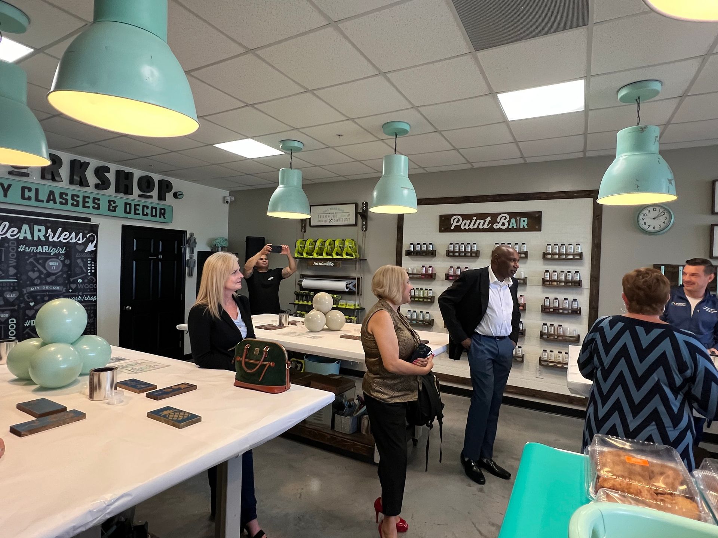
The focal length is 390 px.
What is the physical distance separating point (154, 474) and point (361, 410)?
2.57 m

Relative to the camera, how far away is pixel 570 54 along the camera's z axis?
2400mm

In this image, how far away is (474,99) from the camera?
10.1 ft

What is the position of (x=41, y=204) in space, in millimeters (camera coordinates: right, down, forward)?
(-3824, -772, 4648)

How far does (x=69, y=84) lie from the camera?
1222 mm

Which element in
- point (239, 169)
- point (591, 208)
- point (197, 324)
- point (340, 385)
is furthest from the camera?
point (239, 169)

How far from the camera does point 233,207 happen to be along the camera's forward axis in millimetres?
7340

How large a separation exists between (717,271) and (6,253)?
7.62m

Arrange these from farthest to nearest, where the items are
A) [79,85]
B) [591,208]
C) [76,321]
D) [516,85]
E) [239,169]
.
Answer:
1. [239,169]
2. [591,208]
3. [516,85]
4. [76,321]
5. [79,85]

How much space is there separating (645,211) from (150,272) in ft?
21.7

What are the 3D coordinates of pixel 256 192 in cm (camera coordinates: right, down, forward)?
(-189, -140, 709)

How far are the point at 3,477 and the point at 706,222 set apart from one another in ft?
18.2

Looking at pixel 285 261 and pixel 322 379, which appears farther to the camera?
pixel 285 261

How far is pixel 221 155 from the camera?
4949 millimetres

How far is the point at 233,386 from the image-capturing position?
187cm

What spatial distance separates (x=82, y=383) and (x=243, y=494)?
103 cm

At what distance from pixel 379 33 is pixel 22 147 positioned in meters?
2.02

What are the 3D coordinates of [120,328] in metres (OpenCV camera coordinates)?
(-3.45, 0.86, 5.57)

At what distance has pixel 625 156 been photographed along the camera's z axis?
263 centimetres

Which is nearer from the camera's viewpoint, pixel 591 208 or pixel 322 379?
pixel 322 379

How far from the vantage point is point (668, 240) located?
13.6ft

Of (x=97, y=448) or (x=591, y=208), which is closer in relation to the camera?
(x=97, y=448)

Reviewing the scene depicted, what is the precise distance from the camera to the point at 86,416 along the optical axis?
1.47m
